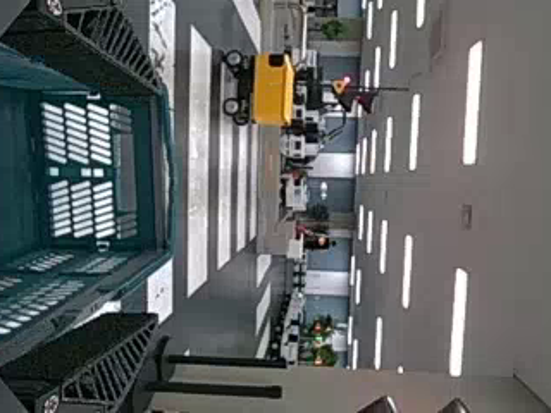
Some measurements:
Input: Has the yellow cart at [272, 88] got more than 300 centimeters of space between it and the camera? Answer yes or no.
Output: Yes
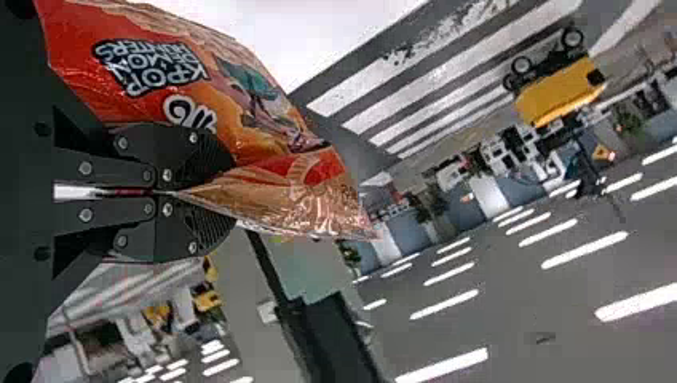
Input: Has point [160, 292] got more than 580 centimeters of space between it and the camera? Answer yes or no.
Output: Yes
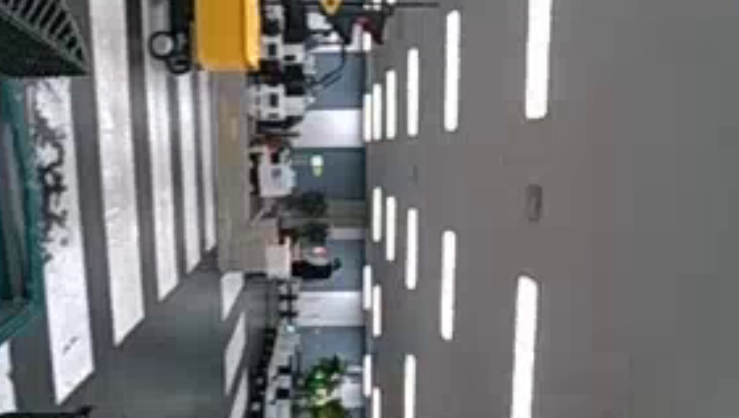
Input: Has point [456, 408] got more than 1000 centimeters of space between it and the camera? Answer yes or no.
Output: No
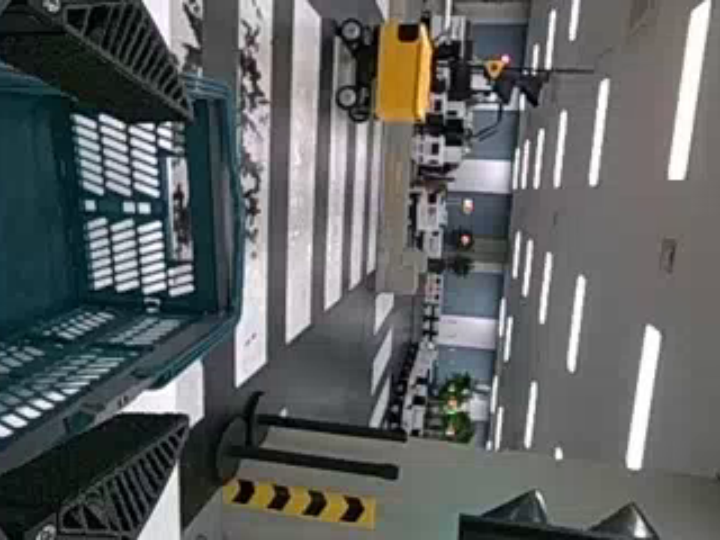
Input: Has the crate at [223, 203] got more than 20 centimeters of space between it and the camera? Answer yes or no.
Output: Yes
